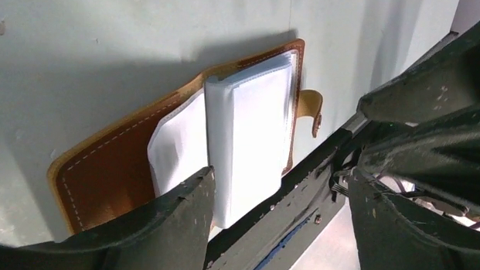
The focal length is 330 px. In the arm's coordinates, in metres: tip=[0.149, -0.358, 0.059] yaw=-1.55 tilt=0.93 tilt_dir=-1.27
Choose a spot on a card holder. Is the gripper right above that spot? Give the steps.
Card holder: at (99, 175)
Spot straight below the gripper: (218, 140)
Offset right in the image ≈ -0.055 m
Offset up in the image ≈ 0.012 m (as if seen from straight overhead; perspective puts the point's pixel below the landing spot)
Image right, in the arm's axes = (cos(yaw), sin(yaw)) = (cos(-1.55), sin(-1.55)) = (0.021, -1.000)
Image up, in the arm's axes = (-sin(yaw), cos(yaw)) = (1.000, 0.021)
Move = offset right × image right + offset up × image up = -0.055 × (0.021, -1.000) + 0.012 × (1.000, 0.021) = (0.011, 0.055) m
Target = tip + move = (0.149, -0.358) + (0.011, 0.055) = (0.160, -0.303) m
Distance to move = √(0.011² + 0.055²) = 0.056 m
Lined up (within 0.02 m)? 0.056 ≥ 0.02, so no
